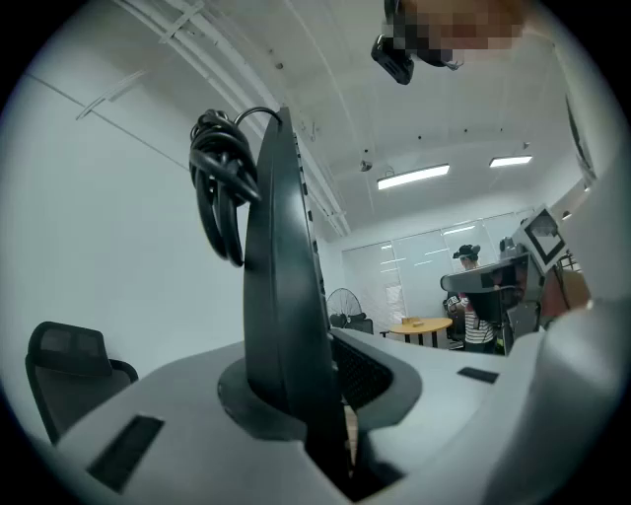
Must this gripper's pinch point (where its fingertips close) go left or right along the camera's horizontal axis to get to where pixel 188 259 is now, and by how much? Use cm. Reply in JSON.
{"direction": "left", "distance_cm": 66.9}

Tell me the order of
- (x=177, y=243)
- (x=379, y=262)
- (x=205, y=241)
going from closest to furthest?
(x=177, y=243) < (x=205, y=241) < (x=379, y=262)

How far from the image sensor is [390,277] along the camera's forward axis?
271.9 centimetres

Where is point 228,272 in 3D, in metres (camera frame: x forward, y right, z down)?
(0.868, -0.558, 0.125)

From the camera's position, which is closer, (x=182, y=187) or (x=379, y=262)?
(x=182, y=187)

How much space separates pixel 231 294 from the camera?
857 mm

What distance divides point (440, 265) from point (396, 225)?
1.186 metres

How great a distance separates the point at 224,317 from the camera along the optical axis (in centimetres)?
77.1

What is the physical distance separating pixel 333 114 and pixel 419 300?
324.7 cm

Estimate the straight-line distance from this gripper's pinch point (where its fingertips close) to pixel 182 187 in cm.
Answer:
99.0

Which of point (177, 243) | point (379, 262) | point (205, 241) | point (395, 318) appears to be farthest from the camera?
point (379, 262)

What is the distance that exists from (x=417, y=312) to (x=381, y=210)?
221.5cm

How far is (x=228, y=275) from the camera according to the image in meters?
0.864

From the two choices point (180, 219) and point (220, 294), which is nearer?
point (180, 219)

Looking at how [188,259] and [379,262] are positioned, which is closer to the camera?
[188,259]

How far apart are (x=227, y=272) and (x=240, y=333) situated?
408 mm

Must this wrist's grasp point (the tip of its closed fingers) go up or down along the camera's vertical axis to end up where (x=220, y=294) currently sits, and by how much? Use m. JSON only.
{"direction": "down", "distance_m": 0.193}

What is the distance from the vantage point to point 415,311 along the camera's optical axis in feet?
7.763

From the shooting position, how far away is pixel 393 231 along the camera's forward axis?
2873 mm

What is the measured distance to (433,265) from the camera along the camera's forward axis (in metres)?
2.412

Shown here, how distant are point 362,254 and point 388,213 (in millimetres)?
1089

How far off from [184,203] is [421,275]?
3.365 metres

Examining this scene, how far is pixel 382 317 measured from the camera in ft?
8.580

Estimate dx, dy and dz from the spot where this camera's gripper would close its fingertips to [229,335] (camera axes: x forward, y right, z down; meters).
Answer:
(0.654, -0.533, 0.451)

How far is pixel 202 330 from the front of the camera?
62.2cm

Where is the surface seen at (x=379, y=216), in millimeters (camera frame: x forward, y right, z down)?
(3067, 1391, -806)

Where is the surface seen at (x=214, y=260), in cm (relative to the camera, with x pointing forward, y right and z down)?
(79.0, -60.4, 4.6)
